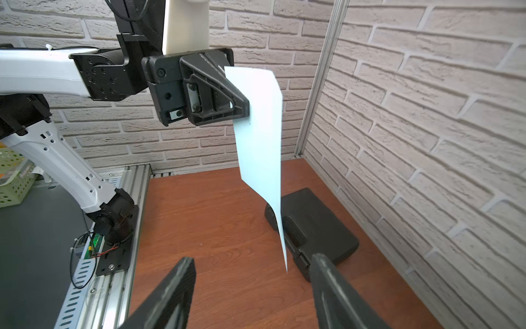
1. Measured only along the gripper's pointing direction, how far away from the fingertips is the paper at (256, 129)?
around 10.7 centimeters
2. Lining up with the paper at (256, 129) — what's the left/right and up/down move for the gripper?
left: 0.0 centimeters, up: 3.6 centimeters
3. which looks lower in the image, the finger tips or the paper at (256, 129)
the finger tips
